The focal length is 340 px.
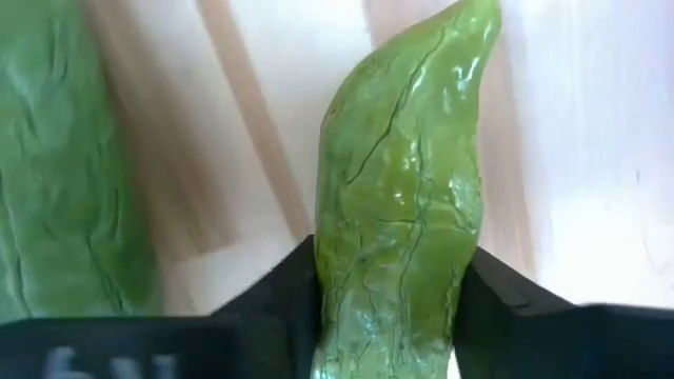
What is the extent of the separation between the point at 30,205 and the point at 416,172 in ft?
0.336

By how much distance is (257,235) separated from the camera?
0.374 feet

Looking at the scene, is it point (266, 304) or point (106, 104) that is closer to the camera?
point (266, 304)

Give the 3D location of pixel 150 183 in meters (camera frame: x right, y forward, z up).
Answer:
(-0.060, 0.107, 0.003)

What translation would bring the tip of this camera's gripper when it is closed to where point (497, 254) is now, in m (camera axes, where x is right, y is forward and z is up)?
(0.045, 0.011, -0.003)

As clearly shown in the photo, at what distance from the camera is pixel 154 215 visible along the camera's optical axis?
11.0 cm

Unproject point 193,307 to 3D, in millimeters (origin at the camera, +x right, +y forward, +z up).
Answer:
(-54, 122, -42)

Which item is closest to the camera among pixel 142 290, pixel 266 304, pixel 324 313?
pixel 266 304

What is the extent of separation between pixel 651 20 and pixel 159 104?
14.5 cm

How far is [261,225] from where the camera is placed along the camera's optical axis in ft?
0.371

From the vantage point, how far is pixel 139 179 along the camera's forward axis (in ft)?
0.349

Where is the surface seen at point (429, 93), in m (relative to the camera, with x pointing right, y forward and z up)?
(0.019, 0.074, 0.022)

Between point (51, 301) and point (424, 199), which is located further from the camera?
point (51, 301)

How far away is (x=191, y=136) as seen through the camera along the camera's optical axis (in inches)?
4.05

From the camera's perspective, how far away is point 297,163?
0.350 feet

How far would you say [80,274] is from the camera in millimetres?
98

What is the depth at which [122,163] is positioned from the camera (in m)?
0.100

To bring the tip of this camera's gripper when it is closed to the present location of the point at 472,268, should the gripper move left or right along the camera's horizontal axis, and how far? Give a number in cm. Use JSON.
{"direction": "right", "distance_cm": 2.0}

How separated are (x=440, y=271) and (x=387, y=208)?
2.0 centimetres

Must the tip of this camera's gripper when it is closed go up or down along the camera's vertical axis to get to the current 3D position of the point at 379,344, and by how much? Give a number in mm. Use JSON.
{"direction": "down", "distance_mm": 20}

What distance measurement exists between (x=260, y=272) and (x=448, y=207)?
0.071 metres

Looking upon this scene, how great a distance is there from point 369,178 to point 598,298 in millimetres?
113

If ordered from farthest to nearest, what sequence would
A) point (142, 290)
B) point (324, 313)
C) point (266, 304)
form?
point (142, 290) > point (324, 313) > point (266, 304)

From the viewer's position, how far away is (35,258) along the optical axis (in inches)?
3.71

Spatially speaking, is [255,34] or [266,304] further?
[255,34]

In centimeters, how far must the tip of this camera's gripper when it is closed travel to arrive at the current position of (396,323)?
2.9

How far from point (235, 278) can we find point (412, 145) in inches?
3.13
